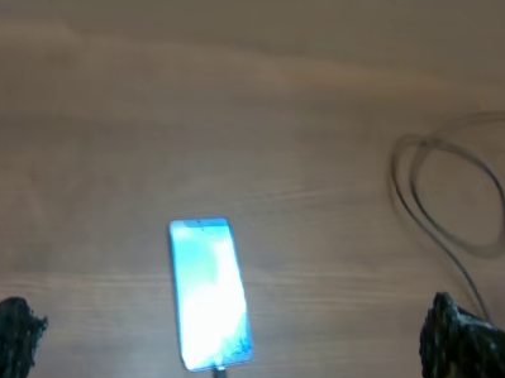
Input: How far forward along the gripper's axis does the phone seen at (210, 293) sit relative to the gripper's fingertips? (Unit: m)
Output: 0.285 metres from the fingertips.
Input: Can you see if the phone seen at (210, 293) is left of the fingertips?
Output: Yes.
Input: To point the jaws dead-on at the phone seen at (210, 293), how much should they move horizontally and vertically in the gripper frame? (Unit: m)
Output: Shift 0.028 metres left and 0.248 metres down.
